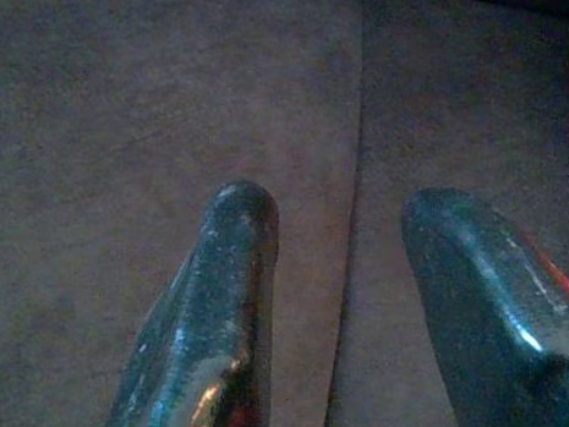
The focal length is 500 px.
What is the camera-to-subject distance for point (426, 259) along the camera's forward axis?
0.088m

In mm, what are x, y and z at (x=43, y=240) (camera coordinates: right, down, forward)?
(-124, 14, 254)

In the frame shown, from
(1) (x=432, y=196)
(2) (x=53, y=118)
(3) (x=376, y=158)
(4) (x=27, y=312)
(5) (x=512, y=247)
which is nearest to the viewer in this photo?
(5) (x=512, y=247)

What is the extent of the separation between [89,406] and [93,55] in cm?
20.9

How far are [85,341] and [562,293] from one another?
0.228m

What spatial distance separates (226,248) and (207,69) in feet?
0.916

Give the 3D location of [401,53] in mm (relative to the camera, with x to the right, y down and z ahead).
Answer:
(94, -128, 389)

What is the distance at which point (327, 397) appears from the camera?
0.886 feet

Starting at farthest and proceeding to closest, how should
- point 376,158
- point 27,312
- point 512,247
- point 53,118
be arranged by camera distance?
point 376,158 > point 53,118 > point 27,312 > point 512,247

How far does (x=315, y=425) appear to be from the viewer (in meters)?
0.264

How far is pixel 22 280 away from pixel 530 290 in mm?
243

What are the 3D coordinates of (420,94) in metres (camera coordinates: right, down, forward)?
(0.101, -0.089, 0.365)

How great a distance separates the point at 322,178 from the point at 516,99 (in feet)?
0.565

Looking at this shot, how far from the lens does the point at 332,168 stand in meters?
0.317

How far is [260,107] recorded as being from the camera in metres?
0.323

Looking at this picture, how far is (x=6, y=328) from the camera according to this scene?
236 mm

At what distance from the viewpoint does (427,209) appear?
8.8 centimetres

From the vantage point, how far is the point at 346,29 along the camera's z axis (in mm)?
389

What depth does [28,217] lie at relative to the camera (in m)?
0.257

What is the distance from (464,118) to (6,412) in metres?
0.327

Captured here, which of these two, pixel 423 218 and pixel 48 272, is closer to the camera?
pixel 423 218

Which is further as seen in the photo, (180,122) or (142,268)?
(180,122)

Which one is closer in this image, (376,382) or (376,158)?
(376,382)
